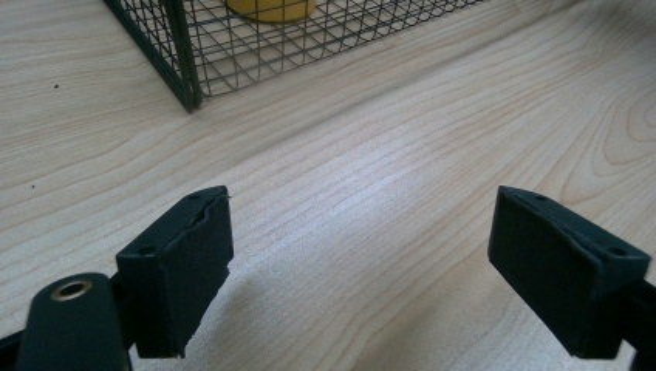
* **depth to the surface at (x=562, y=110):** 188 millimeters.
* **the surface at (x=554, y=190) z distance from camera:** 151 millimeters.
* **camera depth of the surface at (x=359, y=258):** 121 millimeters.
